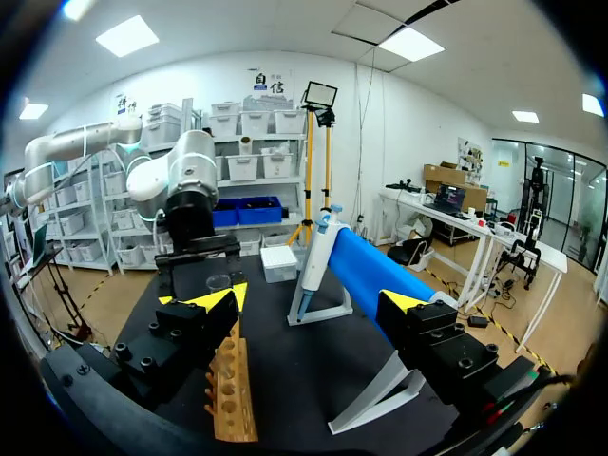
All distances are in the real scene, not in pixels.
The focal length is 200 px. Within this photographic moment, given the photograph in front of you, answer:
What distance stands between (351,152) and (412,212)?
144.5 centimetres

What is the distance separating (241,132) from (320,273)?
1.86 metres

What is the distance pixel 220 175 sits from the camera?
173.7cm

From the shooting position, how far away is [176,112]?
1483mm

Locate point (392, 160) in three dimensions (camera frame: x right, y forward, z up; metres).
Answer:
(1.248, 2.677, 0.915)

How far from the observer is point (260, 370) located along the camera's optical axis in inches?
11.99

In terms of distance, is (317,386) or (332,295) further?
(332,295)

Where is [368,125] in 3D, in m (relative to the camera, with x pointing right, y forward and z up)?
(0.822, 2.444, 1.320)

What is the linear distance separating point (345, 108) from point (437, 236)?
8.037 ft

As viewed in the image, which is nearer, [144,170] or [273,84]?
[144,170]

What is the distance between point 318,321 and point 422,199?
1888mm

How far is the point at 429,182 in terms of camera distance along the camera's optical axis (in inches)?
109.07

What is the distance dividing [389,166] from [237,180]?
6.925ft

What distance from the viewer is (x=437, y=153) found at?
2.87 metres

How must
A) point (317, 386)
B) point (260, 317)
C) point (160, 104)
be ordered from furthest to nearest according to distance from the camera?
point (160, 104)
point (260, 317)
point (317, 386)

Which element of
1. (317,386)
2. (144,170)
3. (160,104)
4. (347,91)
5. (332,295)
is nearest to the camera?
(317,386)

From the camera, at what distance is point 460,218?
4.566 feet

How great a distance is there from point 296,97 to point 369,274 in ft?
8.10

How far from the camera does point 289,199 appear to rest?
8.066 feet

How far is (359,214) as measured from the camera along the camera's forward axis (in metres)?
2.75

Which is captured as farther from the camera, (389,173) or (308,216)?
(389,173)

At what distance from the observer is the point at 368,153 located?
2.55m

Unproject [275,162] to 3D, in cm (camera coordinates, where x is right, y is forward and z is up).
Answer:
(-30.4, 176.7, 54.2)
